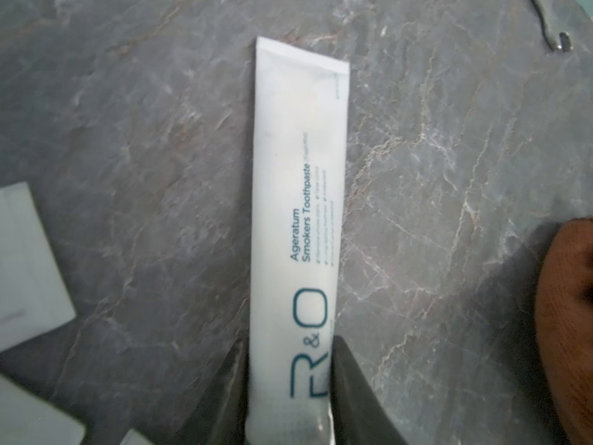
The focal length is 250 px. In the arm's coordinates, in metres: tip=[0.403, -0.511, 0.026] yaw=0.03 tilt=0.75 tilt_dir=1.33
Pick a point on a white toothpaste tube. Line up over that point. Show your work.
White toothpaste tube: pixel (297, 193)
Where the gripper would land: (285, 357)
Gap right in the picture ~ 0.001 m
Gap up in the picture ~ 0.056 m
Picture right, in the arm's axes = (cos(yaw), sin(yaw)) = (cos(0.03), sin(0.03)) = (1.000, 0.030)
Picture up, in the arm's axes = (-sin(yaw), cos(yaw)) = (-0.030, 1.000)
Move = gap right * picture right + gap up * picture up = 0.001 * (1.000, 0.030) + 0.056 * (-0.030, 1.000) = (-0.001, 0.056) m
Target = tip + move = (0.403, -0.511) + (-0.001, 0.056) = (0.402, -0.455) m
Distance to move = sqrt((-0.001)**2 + 0.056**2) = 0.056 m
Lined up before moving (within 0.02 m)? 0.056 >= 0.02, so no
